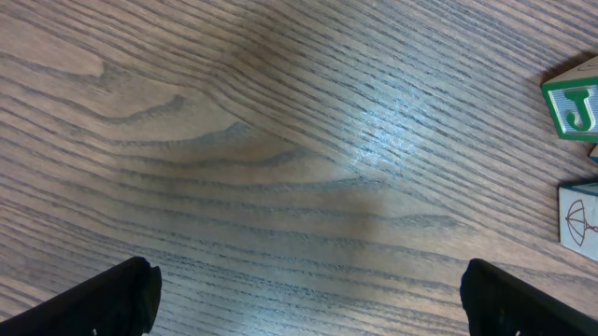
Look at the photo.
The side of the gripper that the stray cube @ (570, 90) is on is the right.
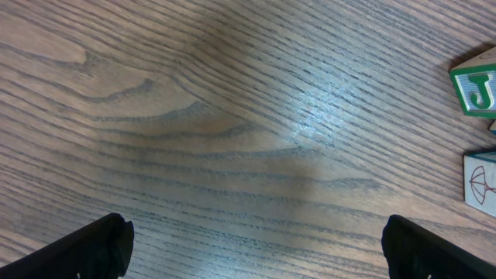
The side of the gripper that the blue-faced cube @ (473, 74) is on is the right.
